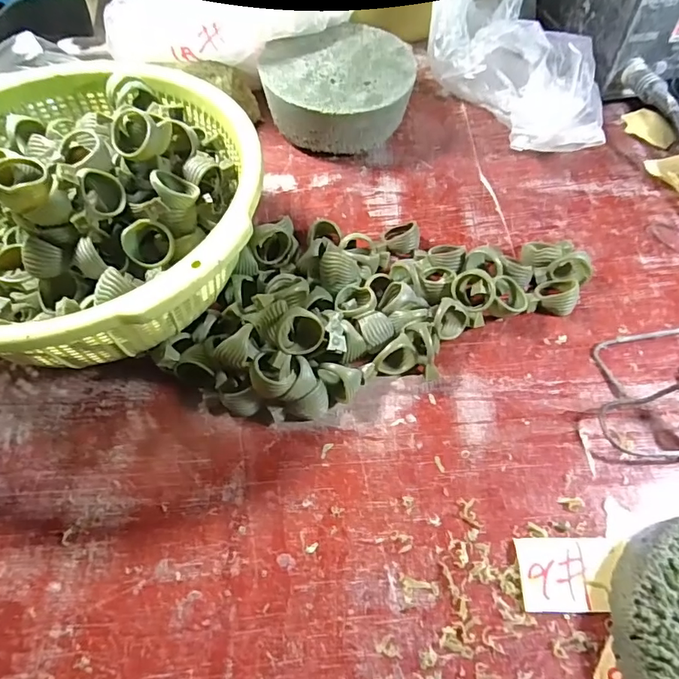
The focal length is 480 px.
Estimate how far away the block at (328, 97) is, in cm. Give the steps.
Endpoints: (258, 71), (417, 71)
Actual size ≈ 12.1 cm
Size in pixels = 417 − 258 = 159 px
Depth = focal length × actual size ÷ size in pixels = 480 × 12.1 ÷ 159 = 36.5 cm
